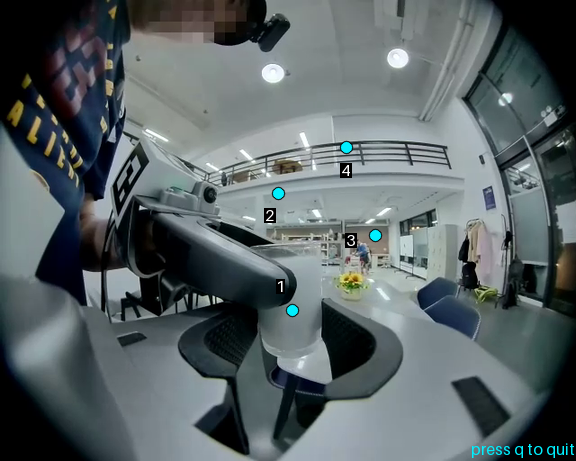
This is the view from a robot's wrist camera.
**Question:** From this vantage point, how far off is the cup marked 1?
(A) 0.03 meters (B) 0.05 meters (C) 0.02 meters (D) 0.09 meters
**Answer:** D

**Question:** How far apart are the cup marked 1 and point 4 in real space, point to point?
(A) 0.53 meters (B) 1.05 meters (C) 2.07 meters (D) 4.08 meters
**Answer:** D

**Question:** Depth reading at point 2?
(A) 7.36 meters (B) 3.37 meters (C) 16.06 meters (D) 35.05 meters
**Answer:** B

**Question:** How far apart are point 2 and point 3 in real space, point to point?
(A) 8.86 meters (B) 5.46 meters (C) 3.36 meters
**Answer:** B

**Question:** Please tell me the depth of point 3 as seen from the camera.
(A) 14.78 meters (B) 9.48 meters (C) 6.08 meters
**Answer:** C

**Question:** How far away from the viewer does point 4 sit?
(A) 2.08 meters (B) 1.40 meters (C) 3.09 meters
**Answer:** C

